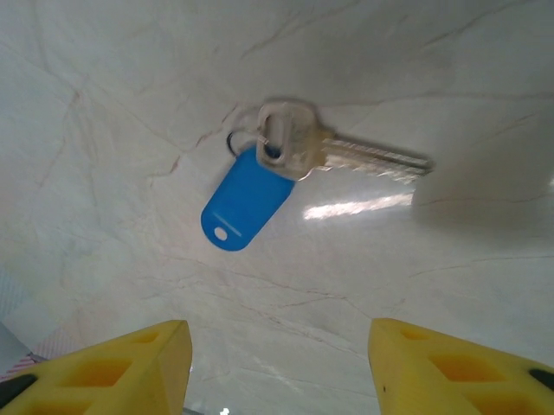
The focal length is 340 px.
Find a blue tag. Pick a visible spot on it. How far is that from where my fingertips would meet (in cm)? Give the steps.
Where the fingertips would meet: at (278, 336), depth ≈ 9.3 cm
Blue tag: at (251, 194), depth ≈ 12.0 cm
Ahead = object depth − fingertip depth = 12.0 − 9.3 = 2.7 cm
Right of the fingertips ≈ -0.9 cm
Down from the fingertips ≈ -4.0 cm
Distance = √(ahead² + right² + down²) = √(2.7² + (-0.9)² + (-4.0)²) = 4.9 cm
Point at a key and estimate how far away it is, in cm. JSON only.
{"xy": [297, 146], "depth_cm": 10.5}
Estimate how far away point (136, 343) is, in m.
0.076
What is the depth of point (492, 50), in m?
0.072
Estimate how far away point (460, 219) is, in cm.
9.7
